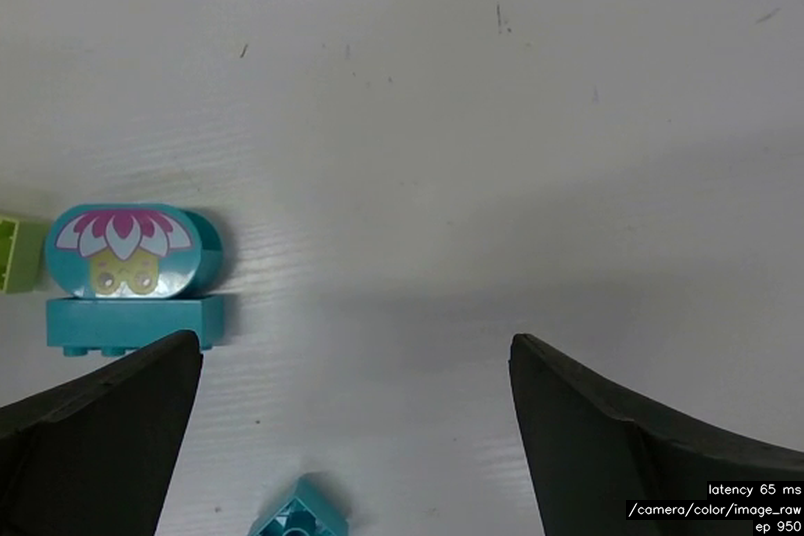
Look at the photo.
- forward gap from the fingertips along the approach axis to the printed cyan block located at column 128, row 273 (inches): 2.2
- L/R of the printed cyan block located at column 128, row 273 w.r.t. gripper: left
